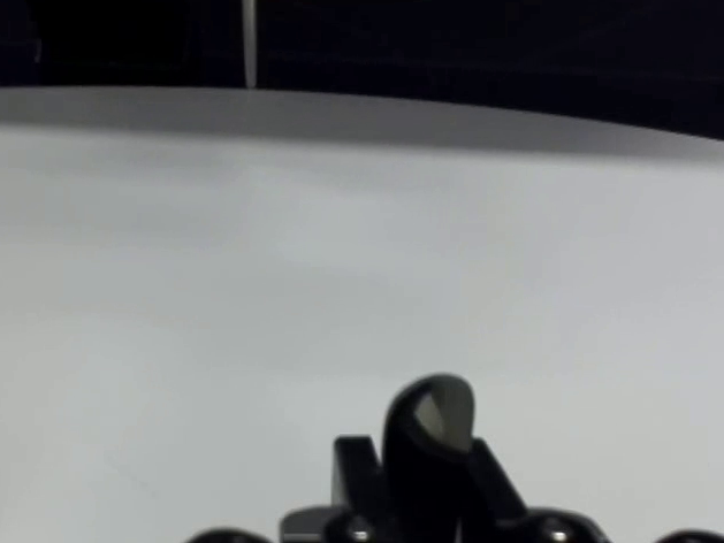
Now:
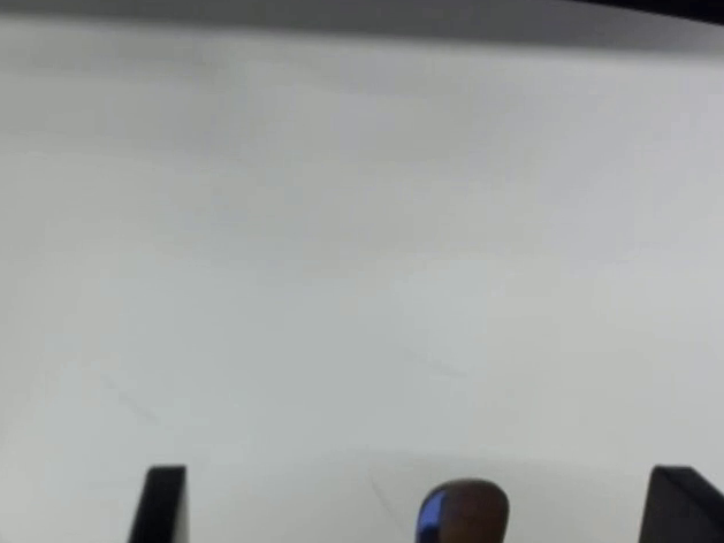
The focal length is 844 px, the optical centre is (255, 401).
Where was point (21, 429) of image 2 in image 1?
[21, 508]
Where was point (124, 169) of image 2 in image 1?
[133, 259]
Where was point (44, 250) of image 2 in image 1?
[52, 333]
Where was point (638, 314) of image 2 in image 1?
[639, 390]
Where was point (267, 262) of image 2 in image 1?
[272, 344]
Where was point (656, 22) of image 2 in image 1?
[626, 133]
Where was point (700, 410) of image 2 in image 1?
[711, 482]
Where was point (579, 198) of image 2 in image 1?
[570, 284]
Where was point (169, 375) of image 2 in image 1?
[175, 452]
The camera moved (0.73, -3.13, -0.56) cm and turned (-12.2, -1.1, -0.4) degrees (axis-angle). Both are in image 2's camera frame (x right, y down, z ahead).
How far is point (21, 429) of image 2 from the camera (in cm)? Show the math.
Same point in image 1: (21, 508)
Lens distortion: small
Without the rotation = (21, 508) rotated by (12.2, 1.1, 0.4) degrees = (39, 326)
Shift in y = 326 - 429 = -103 px
Pixels from centre = 326 - 401 = -75 px
Depth = (focal length · move down - pixels from centre · move ahead) / shift = (844 · (-3.13) - (-75) · (-0.56)) / (-103) = (-2641.72 - 42) / (-103) = -2683.72 / (-103) = 26.1 cm
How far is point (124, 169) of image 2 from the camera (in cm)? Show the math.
Same point in image 1: (133, 259)
Lens distortion: small
Without the rotation = (133, 259) rotated by (12.2, 1.1, 0.4) degrees = (144, 64)
Shift in y = 64 - 169 = -105 px
Pixels from centre = 64 - 401 = -337 px
Depth = (focal length · move down - pixels from centre · move ahead) / shift = (844 · (-3.13) - (-337) · (-0.56)) / (-105) = (-2641.72 - 188.72) / (-105) = -2830.44 / (-105) = 27.0 cm
